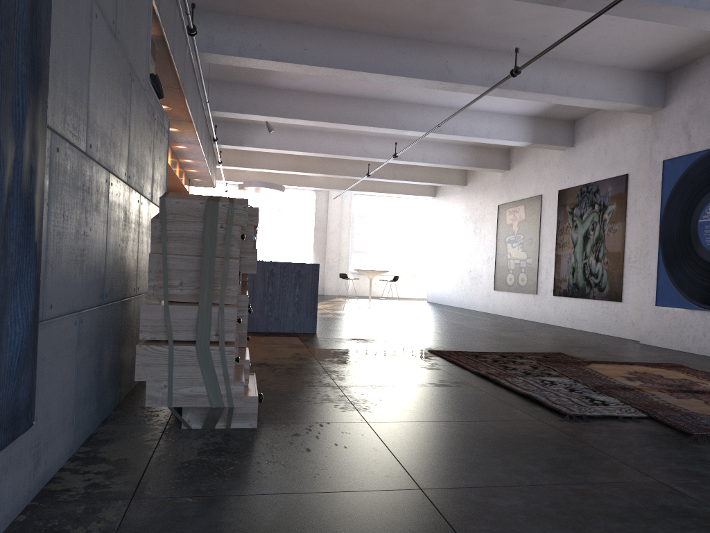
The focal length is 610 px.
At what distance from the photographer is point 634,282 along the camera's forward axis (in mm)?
9831

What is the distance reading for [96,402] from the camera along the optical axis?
10.3ft

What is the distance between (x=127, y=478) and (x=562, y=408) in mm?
2724

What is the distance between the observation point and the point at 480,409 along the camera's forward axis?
4066mm

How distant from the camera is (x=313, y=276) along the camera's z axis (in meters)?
8.45

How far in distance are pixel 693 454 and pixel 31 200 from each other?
127 inches

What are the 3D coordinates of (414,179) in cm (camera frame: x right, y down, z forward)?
(92, -281, 1715)

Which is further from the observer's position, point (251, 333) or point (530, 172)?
point (530, 172)

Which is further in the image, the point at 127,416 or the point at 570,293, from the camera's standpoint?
the point at 570,293

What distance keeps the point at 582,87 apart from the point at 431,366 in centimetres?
507

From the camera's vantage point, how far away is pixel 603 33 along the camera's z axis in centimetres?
762

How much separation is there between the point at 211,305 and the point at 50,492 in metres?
1.13

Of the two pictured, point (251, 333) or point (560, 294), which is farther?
point (560, 294)

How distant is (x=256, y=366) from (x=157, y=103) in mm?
2312

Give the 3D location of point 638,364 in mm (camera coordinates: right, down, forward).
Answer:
(2755, 907, 6577)

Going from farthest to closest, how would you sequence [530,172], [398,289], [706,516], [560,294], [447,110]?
[398,289], [530,172], [560,294], [447,110], [706,516]

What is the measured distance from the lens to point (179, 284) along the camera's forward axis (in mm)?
3274

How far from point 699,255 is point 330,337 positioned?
4.99 meters

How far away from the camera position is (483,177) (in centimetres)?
1624

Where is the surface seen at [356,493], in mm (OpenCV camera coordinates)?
(-95, 836, 2410)

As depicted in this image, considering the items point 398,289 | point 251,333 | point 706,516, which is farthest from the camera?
point 398,289

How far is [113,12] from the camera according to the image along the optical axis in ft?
10.2

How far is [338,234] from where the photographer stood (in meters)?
22.2
